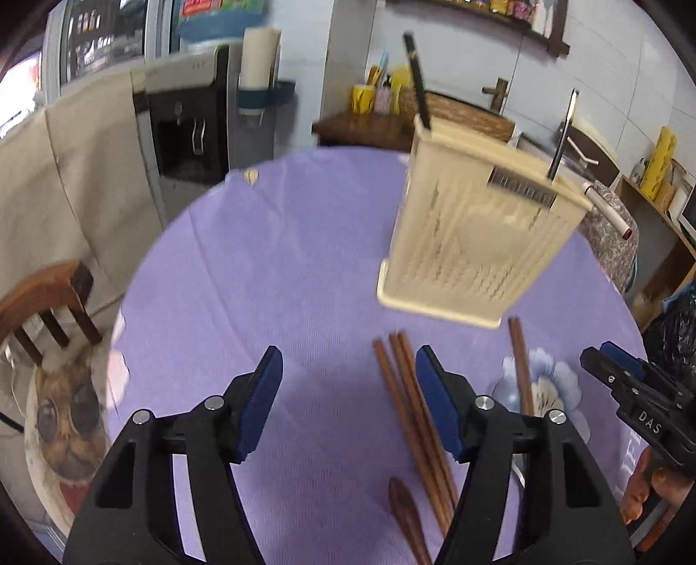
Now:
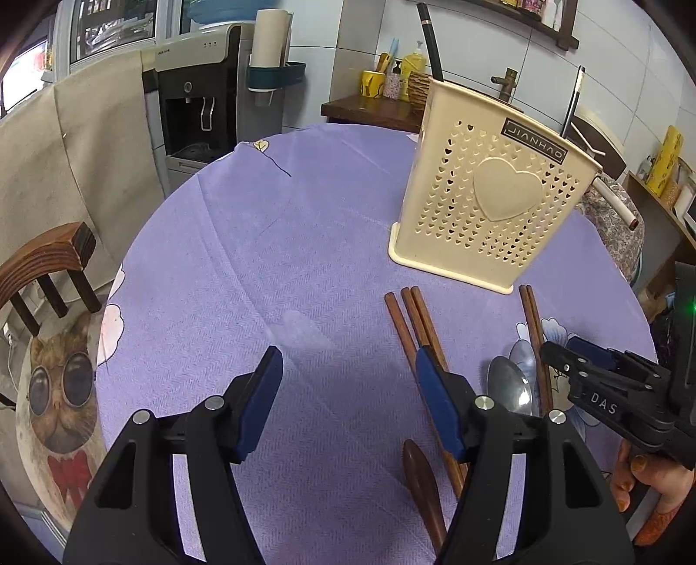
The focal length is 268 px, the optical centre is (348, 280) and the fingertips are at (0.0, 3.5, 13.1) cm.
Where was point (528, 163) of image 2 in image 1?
[516, 208]
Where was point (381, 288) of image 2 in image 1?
[370, 332]
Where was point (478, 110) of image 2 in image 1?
[465, 162]
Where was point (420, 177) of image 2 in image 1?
[407, 226]
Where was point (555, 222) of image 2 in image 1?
[543, 260]
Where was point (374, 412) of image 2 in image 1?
[362, 451]
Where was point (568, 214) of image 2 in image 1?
[557, 250]
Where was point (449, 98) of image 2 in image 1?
[435, 152]
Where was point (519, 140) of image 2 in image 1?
[506, 187]
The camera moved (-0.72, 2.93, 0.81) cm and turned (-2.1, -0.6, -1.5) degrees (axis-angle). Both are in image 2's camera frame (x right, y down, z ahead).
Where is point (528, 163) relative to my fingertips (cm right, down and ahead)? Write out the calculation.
In image 1: (516, 208)
Lens distortion: too large to triangulate
Depth by eye ≈ 13.9 cm
Right of the camera ≈ 12.3 cm
Down from the camera ≈ -8.0 cm
From the fingertips = (right, down, depth) − fingertips = (12.3, -8.0, 13.9) − (0.0, 3.5, 13.1) = (12.3, -11.5, 0.8) cm
Is that point where the fingertips would close? no
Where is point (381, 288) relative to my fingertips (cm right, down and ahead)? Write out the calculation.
In image 1: (370, 332)
Lens distortion: small
Corrected for the turn = (370, 332) rotated by (2.1, 0.6, 1.5) degrees = (371, 323)
Disparity in y = 323 − 288 = 35 px
Pixels from centre = 323 − 280 = 43 px
Depth = (focal length × move down − pixels from centre × move ahead) / disparity = (268 × 2.93 − 43 × 0.81) / 35 = (785.24 − 34.83) / 35 = 750.41 / 35 = 21.4 cm
Right of the camera = (x − centre x) × depth / focal length = (381 − 348) × 21.4 / 268 = 2.6 cm
Down from the camera = (y − centre y) × depth / focal length = (288 − 280) × 21.4 / 268 = 0.6 cm
From the fingertips = (right, down, depth) − fingertips = (2.6, 0.6, 21.4) − (0.0, 3.5, 13.1) = (2.6, -2.9, 8.3) cm
Is that point where the fingertips would close? no
